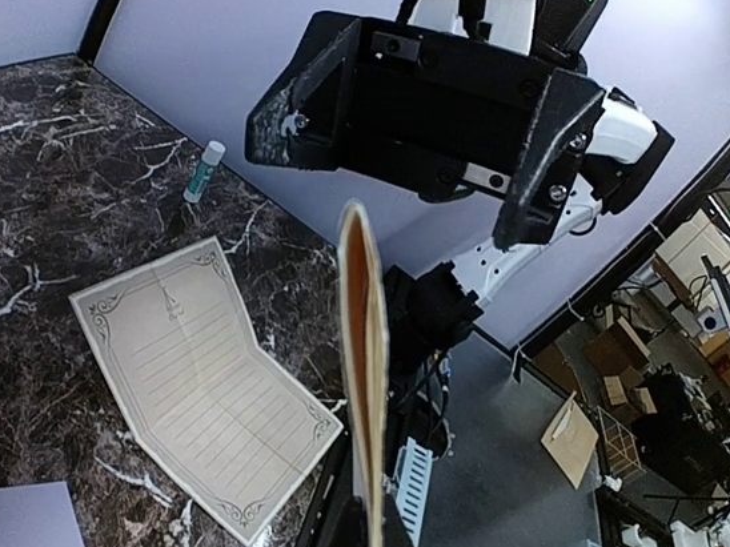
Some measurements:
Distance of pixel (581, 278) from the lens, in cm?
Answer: Somewhere near 72.9 centimetres.
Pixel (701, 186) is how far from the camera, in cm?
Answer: The depth is 59.1 centimetres.
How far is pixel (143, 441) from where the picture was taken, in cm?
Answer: About 32.6 centimetres from the camera.
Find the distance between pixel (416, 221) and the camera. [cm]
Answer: It's 75.5 centimetres away.
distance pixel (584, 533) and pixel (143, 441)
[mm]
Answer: roughly 639 millimetres
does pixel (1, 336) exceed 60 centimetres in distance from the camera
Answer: Nope.
